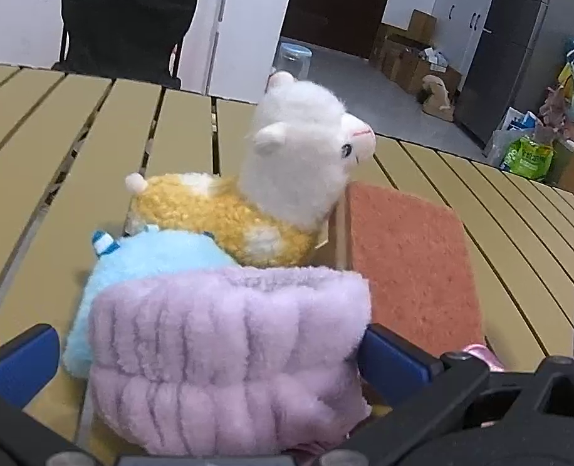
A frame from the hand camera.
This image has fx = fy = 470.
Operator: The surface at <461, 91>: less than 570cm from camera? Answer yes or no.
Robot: Yes.
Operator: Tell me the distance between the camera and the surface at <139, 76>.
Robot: 113.8cm.
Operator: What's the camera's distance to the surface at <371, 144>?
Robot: 22.5cm.
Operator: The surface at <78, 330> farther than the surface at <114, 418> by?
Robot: 4.0cm.
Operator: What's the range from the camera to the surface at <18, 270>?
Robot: 21.9cm.
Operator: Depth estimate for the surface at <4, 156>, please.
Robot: 30.1cm.
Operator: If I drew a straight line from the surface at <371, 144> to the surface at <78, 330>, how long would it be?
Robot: 15.9cm.
